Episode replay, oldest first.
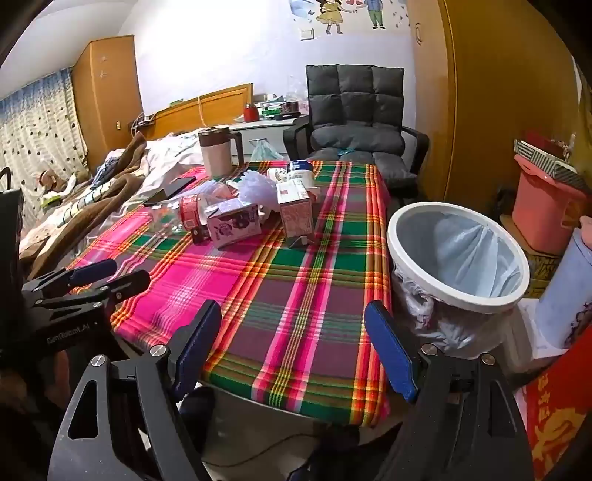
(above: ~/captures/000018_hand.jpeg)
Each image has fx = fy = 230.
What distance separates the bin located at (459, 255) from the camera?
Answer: 33.9 centimetres
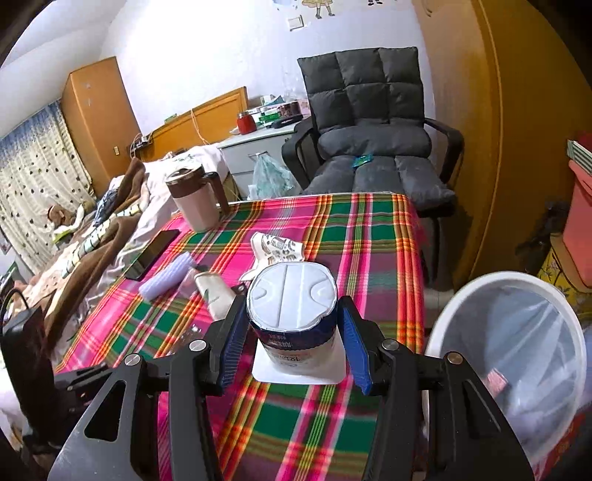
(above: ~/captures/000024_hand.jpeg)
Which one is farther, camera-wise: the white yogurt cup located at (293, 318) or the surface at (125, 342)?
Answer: The surface at (125, 342)
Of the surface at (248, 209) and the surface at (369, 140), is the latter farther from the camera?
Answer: Yes
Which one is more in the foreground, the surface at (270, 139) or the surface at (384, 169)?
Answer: The surface at (384, 169)
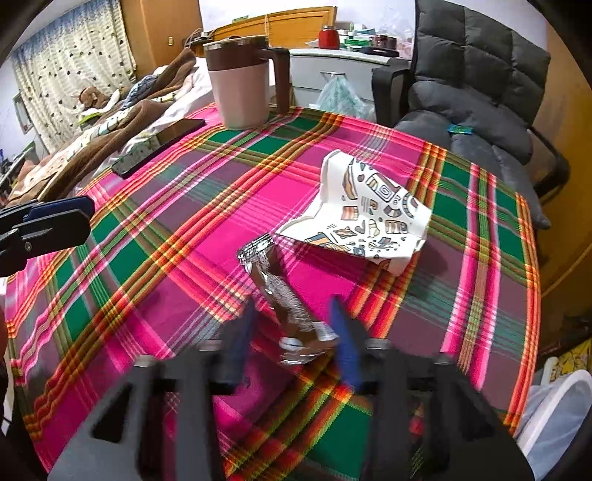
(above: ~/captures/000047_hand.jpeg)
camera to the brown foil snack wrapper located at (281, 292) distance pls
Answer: 11.7 centimetres
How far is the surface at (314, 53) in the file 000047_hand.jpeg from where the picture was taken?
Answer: 59.1 centimetres
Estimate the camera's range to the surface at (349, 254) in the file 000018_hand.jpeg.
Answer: 27.2 centimetres
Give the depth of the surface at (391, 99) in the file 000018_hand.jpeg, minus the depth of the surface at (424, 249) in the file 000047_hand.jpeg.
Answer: 58.7 centimetres
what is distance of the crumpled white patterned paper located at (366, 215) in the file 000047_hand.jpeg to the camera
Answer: 14.3 centimetres
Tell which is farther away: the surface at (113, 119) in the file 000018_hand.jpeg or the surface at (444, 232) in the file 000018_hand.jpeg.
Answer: The surface at (113, 119) in the file 000018_hand.jpeg
